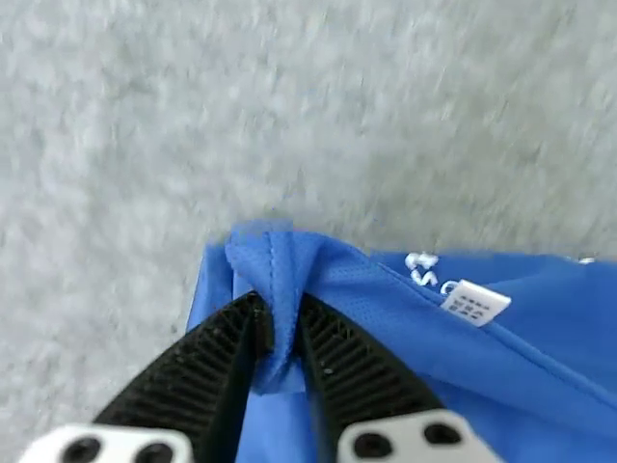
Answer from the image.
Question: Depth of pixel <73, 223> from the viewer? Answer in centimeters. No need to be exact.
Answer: About 20 cm.

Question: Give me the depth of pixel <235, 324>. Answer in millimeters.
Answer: About 116 mm.

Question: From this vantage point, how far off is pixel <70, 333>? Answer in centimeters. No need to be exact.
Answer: About 21 cm.

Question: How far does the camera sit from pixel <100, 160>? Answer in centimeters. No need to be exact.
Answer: About 20 cm.

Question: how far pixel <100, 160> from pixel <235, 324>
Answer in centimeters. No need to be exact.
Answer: About 12 cm.

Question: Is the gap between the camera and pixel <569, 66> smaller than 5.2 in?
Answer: No.

